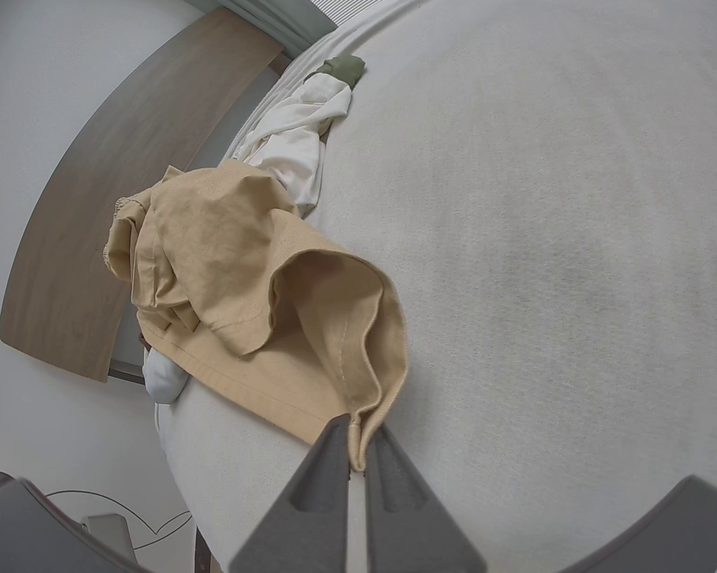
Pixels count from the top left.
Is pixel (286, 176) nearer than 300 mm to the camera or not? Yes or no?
yes

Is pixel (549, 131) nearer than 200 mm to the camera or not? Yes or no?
yes

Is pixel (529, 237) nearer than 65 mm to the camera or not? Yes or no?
no

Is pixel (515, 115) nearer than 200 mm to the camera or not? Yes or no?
yes

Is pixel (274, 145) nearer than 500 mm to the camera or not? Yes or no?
yes

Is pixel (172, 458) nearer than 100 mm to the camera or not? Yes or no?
no

